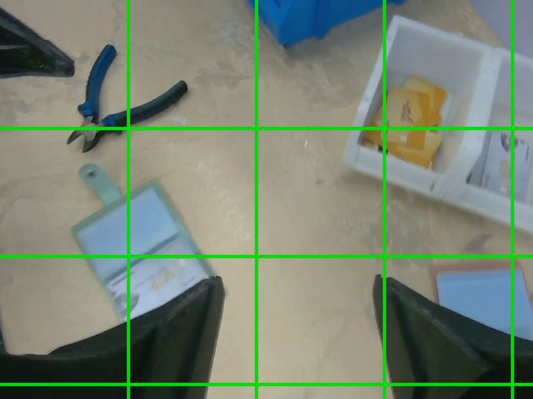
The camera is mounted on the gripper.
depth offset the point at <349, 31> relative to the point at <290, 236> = 9 cm.
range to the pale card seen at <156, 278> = 39 cm.
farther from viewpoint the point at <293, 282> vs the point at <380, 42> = The point at <380, 42>.
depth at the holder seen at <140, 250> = 40 cm.
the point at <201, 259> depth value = 40 cm.
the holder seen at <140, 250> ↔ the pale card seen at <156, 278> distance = 4 cm.
